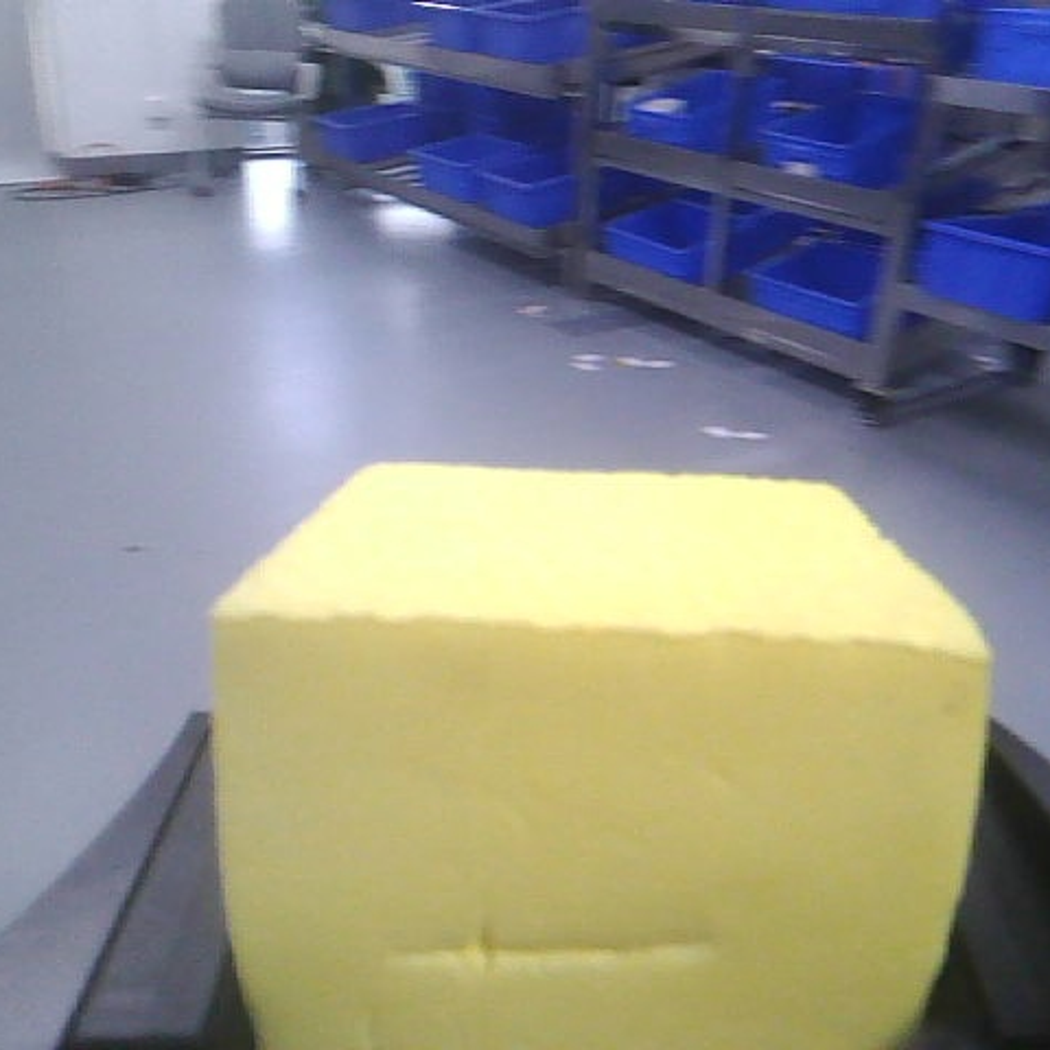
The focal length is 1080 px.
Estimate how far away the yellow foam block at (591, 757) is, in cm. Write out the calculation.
Physical size ≈ 5.5 cm
Endpoints: (215, 757), (981, 757)
Apparent size = 981 - 215 = 766 px
Distance from the camera = focal length * physical size / apparent size = 1080 * 5.5 / 766 = 7.8 cm
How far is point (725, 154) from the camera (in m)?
3.116
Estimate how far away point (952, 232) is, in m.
2.518
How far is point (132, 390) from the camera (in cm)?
291.2
